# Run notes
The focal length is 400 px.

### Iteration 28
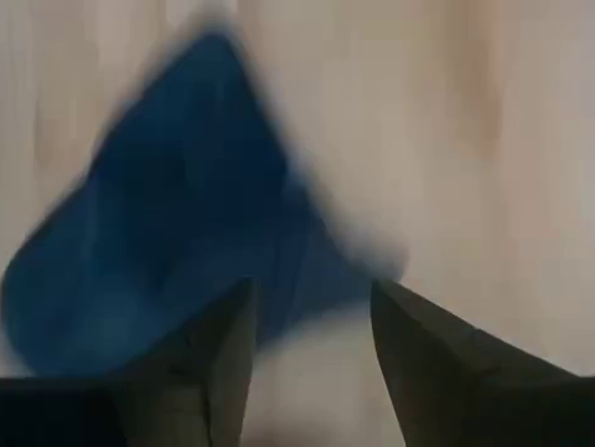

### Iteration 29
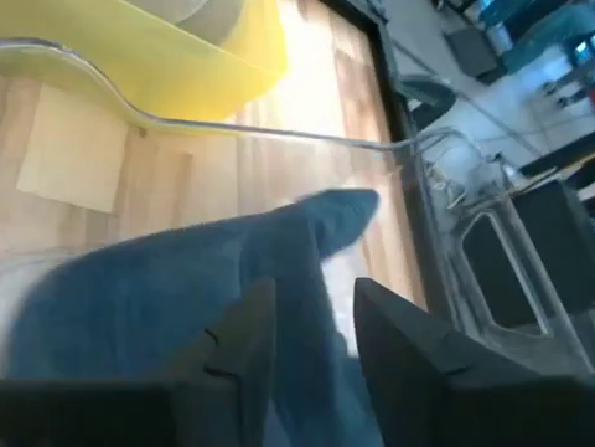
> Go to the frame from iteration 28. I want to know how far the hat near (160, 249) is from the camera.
~0.233 meters
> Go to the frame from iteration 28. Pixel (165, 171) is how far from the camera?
~0.239 meters
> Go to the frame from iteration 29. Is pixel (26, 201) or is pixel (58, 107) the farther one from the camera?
pixel (58, 107)
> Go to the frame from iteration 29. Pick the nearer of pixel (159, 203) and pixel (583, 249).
pixel (159, 203)
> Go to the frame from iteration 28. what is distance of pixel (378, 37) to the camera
~0.237 meters
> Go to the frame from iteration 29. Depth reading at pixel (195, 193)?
~0.229 meters
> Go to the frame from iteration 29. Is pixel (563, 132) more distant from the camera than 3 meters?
yes
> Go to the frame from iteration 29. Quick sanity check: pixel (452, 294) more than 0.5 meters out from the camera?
no
